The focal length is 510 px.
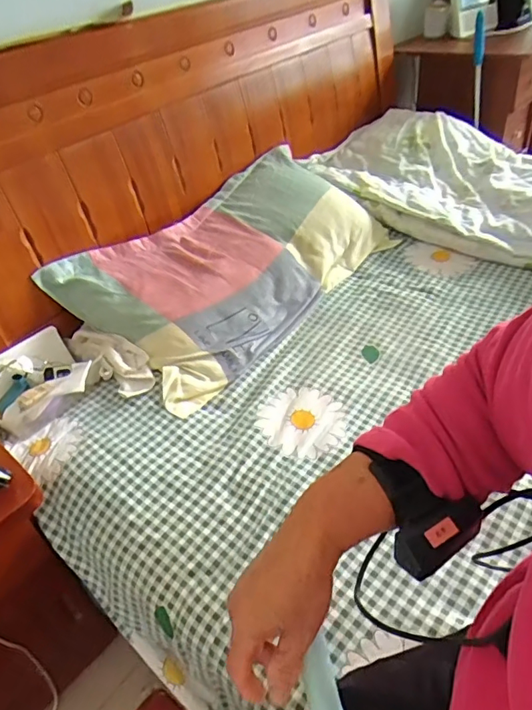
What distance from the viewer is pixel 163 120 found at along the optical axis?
3.525ft

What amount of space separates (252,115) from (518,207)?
2.196ft

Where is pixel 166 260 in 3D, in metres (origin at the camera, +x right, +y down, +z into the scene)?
(-0.204, -0.193, 1.037)

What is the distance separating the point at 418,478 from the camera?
0.374m

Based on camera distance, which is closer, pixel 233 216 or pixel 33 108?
pixel 33 108

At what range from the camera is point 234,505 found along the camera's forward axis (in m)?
0.710

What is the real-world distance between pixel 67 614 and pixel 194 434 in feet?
1.278

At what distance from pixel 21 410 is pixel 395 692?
2.240 ft

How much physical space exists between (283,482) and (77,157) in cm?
70.9

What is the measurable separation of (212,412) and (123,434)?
0.485ft

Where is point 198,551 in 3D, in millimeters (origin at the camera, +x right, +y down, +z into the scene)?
(-89, 258, 668)

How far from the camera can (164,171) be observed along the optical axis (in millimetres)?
1098

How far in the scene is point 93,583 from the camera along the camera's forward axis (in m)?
0.751

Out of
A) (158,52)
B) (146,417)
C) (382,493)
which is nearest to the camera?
(382,493)

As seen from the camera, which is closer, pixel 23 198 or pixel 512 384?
pixel 512 384

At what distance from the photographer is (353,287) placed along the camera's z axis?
1.086 meters

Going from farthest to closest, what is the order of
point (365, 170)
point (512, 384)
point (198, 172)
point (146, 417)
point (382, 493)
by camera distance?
point (365, 170) > point (198, 172) > point (146, 417) > point (382, 493) > point (512, 384)

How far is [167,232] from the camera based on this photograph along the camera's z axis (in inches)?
41.70

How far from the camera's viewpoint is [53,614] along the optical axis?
0.847 metres

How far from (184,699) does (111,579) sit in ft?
0.697

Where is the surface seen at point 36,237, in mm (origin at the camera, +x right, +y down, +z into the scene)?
(-412, -210, 912)

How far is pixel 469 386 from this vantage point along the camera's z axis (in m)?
0.381

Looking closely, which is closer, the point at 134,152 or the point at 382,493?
the point at 382,493
